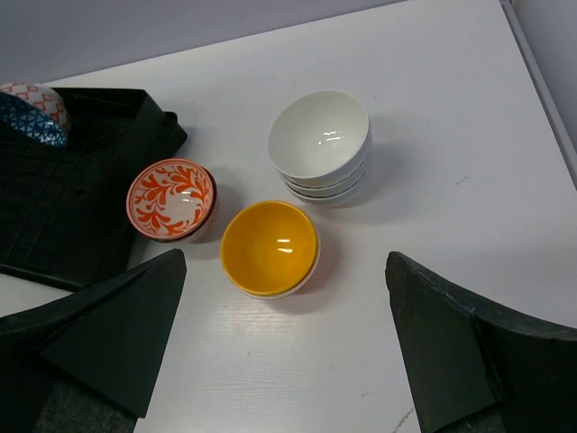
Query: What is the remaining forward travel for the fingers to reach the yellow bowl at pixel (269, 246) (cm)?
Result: 16.8 cm
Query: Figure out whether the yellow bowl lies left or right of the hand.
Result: Left
